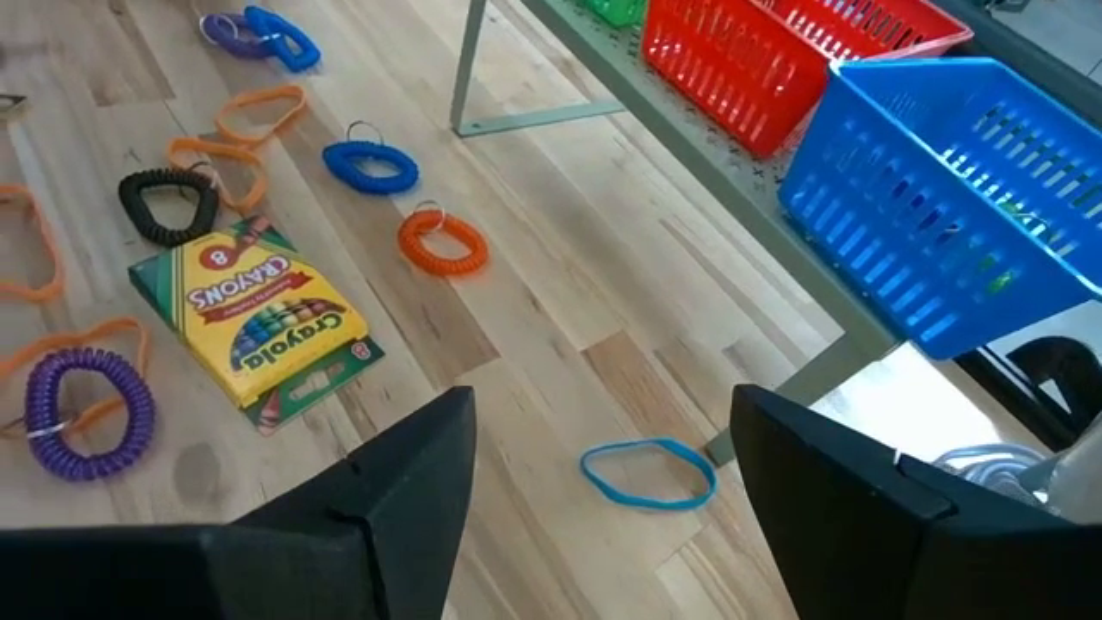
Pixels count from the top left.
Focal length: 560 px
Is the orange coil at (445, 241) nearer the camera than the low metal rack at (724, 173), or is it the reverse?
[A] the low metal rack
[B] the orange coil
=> A
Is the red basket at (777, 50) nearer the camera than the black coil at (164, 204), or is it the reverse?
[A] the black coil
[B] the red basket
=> B
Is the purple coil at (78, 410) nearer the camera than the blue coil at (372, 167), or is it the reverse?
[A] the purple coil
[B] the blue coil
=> A
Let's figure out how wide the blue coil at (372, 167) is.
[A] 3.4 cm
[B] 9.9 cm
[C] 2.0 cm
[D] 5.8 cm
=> D
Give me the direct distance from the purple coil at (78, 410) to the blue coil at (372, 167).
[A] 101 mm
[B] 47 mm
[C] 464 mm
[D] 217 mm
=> D
